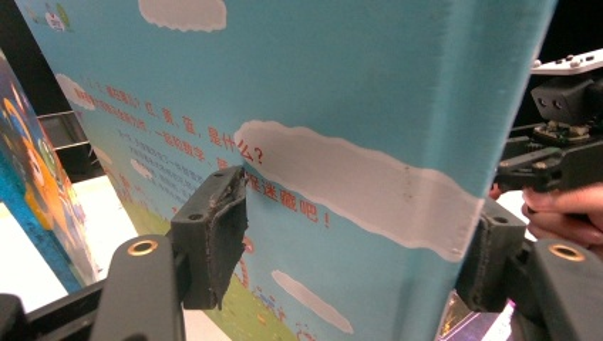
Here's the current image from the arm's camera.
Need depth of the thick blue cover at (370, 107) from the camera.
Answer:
~8 centimeters
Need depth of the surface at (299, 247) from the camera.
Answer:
~10 centimeters
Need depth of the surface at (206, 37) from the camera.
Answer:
~9 centimeters
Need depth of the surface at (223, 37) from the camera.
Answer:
~8 centimeters
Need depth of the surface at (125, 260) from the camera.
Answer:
~6 centimeters
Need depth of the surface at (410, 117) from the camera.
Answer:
~7 centimeters
